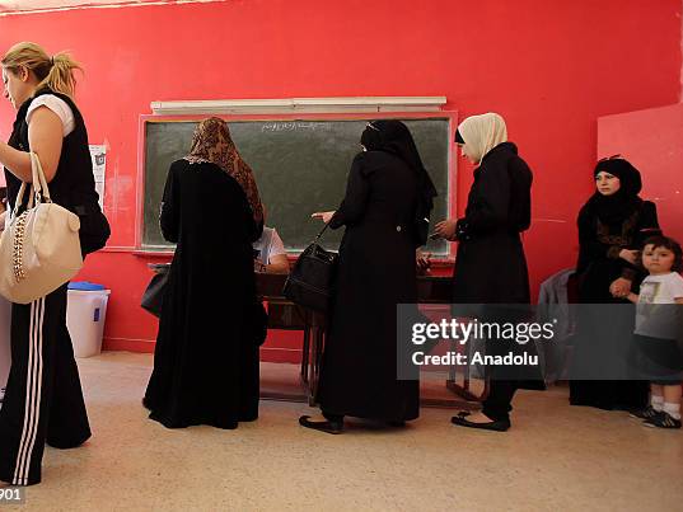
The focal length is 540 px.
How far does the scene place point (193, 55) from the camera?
4.43m

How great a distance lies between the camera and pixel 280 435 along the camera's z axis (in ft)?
7.73

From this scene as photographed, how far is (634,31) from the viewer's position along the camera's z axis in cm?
397

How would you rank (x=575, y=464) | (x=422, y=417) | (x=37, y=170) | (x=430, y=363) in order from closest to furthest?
(x=37, y=170), (x=575, y=464), (x=422, y=417), (x=430, y=363)

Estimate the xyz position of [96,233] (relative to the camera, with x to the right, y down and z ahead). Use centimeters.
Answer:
(-79, -7, 171)

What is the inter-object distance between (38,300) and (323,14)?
11.4 ft

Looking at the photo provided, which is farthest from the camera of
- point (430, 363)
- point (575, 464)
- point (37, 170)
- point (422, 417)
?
point (430, 363)

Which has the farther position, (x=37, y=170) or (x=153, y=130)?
(x=153, y=130)

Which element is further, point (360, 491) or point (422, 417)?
point (422, 417)

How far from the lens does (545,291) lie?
3.75 m

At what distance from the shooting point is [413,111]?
4.13 m

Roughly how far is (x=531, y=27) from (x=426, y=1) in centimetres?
81

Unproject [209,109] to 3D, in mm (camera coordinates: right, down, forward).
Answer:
(-1079, -1193, 4355)

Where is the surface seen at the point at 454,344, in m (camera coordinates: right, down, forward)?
(0.76, 0.60, 3.65)

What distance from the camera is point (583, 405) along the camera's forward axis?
10.5ft

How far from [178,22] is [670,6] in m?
3.77

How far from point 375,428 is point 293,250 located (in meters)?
2.01

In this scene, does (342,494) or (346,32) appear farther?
(346,32)

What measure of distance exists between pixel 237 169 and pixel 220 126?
217 millimetres

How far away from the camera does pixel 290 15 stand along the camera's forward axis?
14.2 ft

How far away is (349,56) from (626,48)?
80.1 inches

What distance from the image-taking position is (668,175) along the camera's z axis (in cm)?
361

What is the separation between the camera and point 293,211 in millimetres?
4261
